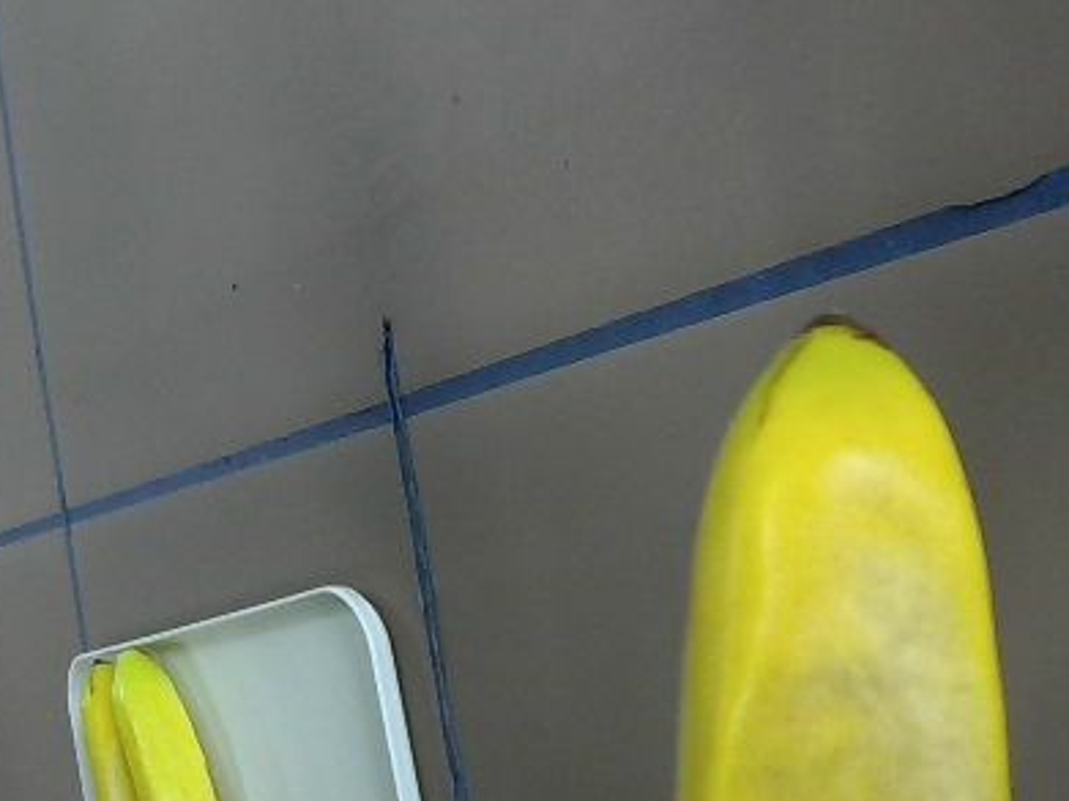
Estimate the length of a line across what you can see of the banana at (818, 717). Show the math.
Physical span: about 3.6 cm
Opposite edges: (682, 717), (1002, 717)
Span in pixels = 1002 - 682 = 320 px
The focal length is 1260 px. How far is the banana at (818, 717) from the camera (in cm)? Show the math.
Distance from the camera = focal length * physical span / span in pixels = 1260 * 3.6 / 320 = 14.2 cm
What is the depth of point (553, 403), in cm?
47.7
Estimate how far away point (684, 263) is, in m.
0.424
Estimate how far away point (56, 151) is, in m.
0.783
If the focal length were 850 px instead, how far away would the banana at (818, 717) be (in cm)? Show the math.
Distance from the camera = focal length * physical span / span in pixels = 850 * 3.6 / 320 = 9.6 cm
